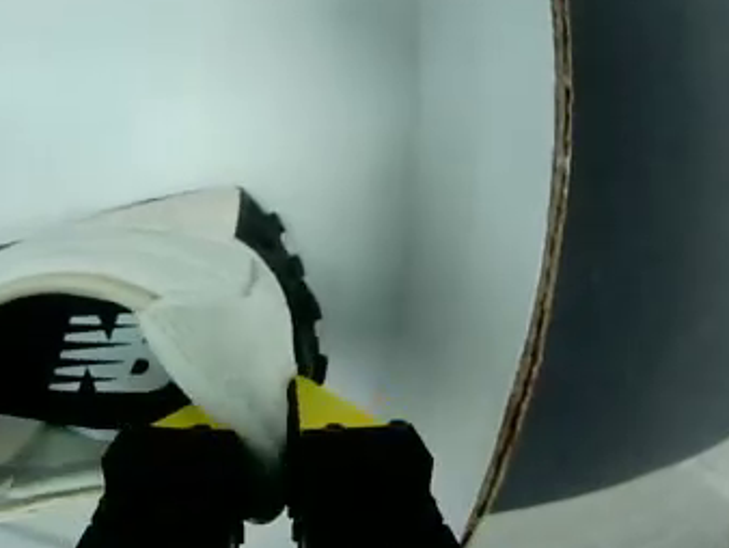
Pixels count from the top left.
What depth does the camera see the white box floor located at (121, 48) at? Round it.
It's about 16 centimeters away.

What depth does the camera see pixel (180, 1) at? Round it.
It's about 16 centimeters away.

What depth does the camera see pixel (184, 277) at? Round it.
It's about 10 centimeters away.

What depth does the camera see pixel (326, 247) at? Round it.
It's about 19 centimeters away.

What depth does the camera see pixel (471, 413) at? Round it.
It's about 13 centimeters away.

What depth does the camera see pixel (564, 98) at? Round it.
It's about 10 centimeters away.

